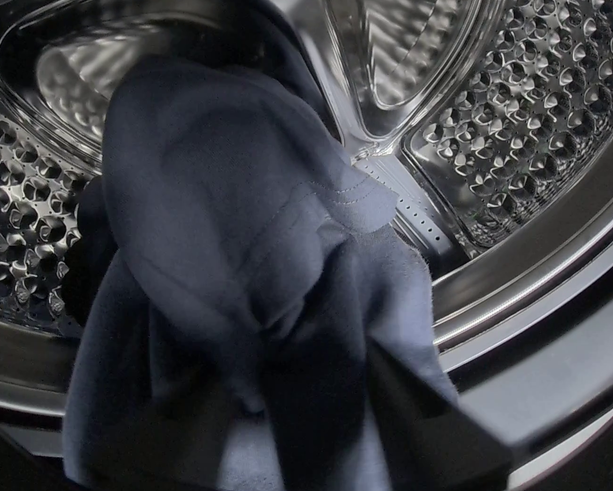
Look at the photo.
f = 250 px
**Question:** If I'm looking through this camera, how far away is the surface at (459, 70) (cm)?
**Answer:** 21.4 cm

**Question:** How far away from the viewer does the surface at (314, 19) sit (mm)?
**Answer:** 140 mm

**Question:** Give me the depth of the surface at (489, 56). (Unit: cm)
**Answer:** 18.1 cm

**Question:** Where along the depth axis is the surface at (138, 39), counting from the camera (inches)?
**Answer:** 4.9 in

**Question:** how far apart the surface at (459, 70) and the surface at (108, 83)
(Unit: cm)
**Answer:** 37.1 cm

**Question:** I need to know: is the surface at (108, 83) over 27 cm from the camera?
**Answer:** no

